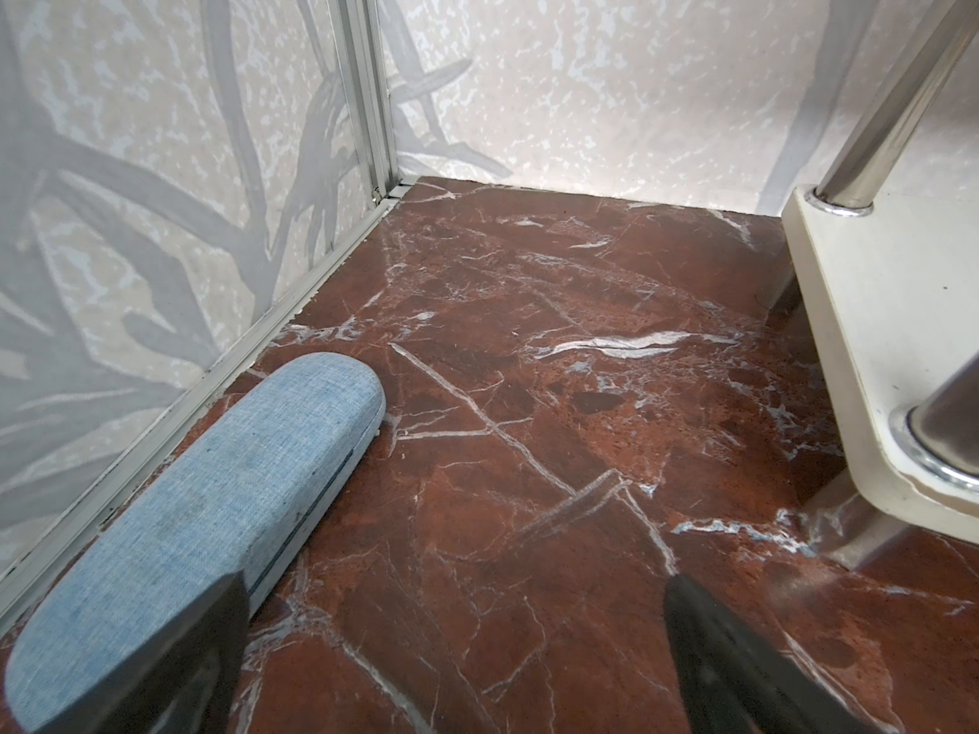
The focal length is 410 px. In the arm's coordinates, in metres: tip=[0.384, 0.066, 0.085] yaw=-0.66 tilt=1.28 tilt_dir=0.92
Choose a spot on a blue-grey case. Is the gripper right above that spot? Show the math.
Blue-grey case: pixel (206, 508)
Going straight down, the gripper lands at: (467, 685)
Offset right in the picture ≈ -0.096 m
Offset up in the picture ≈ 0.046 m
Picture right, in the arm's axes = (cos(yaw), sin(yaw)) = (cos(-0.66), sin(-0.66)) = (0.790, -0.613)
Picture up, in the arm's axes = (-sin(yaw), cos(yaw)) = (0.613, 0.790)
Move = offset right * picture right + offset up * picture up = -0.096 * (0.790, -0.613) + 0.046 * (0.613, 0.790) = (-0.048, 0.095) m
New position = tip + move = (0.384, 0.066) + (-0.048, 0.095) = (0.336, 0.161) m
Distance to move = sqrt((-0.048)^2 + 0.095^2) = 0.106 m
Lined up (within 0.02 m)? 0.106 >= 0.02, so no
